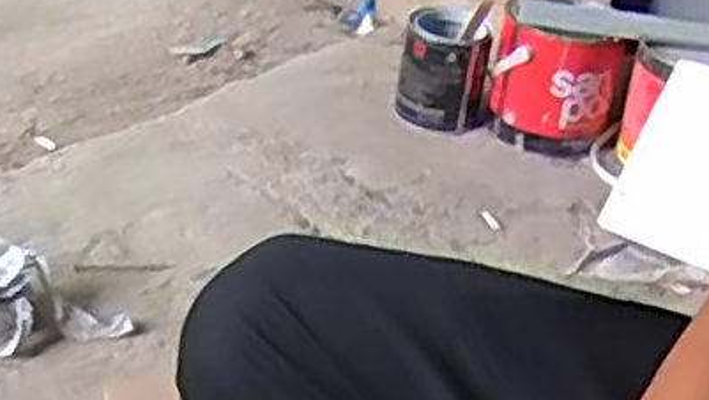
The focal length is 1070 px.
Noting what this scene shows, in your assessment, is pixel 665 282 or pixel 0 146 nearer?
pixel 665 282

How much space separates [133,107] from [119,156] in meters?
0.216

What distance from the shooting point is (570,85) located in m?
1.310

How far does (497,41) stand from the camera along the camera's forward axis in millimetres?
1354

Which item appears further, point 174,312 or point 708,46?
point 708,46

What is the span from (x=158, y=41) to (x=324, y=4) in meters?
0.349

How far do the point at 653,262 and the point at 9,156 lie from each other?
738 mm

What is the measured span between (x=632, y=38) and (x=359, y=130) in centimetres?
35.3

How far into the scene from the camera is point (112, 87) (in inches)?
58.00

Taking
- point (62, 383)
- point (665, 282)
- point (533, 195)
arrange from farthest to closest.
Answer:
point (533, 195)
point (665, 282)
point (62, 383)

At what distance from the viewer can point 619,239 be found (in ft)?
3.791

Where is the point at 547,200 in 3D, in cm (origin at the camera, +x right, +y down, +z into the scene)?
(22.3, 0.1, 124.4)

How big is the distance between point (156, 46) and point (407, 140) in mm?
461

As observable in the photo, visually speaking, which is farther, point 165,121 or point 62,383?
point 165,121

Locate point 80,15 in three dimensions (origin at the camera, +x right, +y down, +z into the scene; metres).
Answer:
(-0.438, -0.295, 1.695)

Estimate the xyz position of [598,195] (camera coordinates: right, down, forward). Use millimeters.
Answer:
(287, -5, 1264)

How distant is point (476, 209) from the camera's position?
1.210 metres

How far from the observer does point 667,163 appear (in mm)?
1177

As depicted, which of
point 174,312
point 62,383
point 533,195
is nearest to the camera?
point 62,383

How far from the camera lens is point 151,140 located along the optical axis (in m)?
1.279

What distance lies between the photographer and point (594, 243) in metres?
1.164

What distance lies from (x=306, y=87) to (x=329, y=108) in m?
0.066

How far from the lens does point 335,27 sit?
1756 mm
